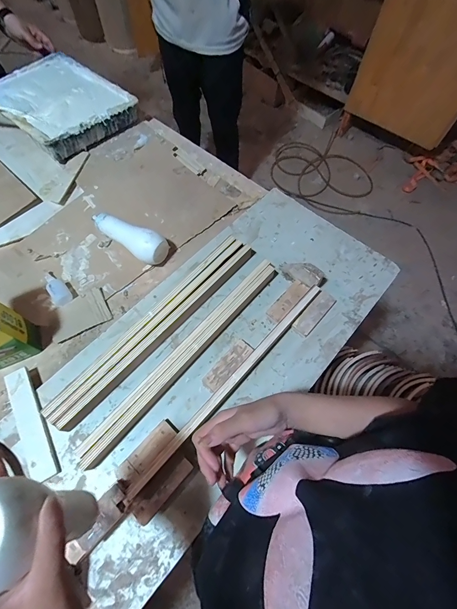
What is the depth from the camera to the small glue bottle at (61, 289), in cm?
60.5
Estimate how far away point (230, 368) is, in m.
0.522
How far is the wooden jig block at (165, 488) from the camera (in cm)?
44.8
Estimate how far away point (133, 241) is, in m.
0.614
